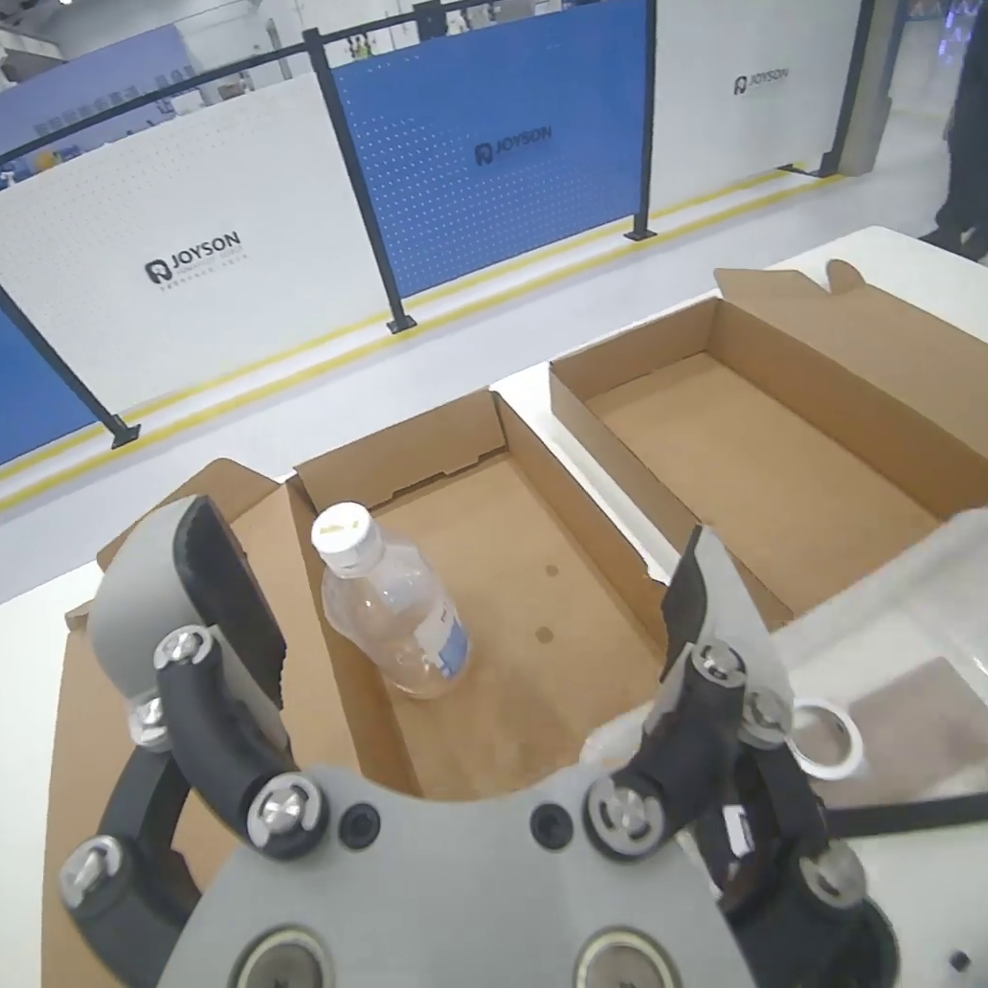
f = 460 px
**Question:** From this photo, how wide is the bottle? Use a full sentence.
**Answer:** Side to side, the width of the bottle is about 58 millimeters.

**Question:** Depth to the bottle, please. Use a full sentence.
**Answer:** The bottle appears at a camera distance of 233 millimeters.

